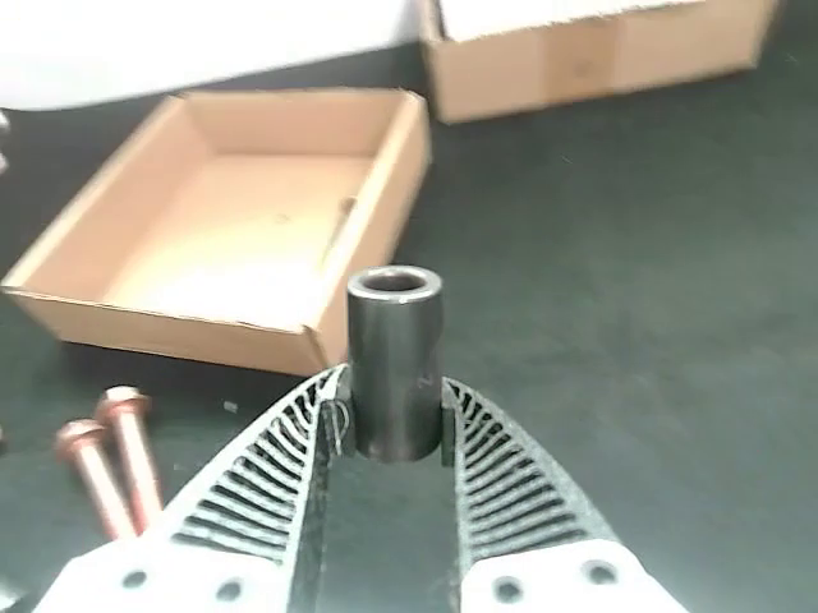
[INFO] the sleeve length estimate: 1.6 inches
[INFO] the sleeve physical width: 0.7 inches
[INFO] depth of the sleeve: 4.4 inches
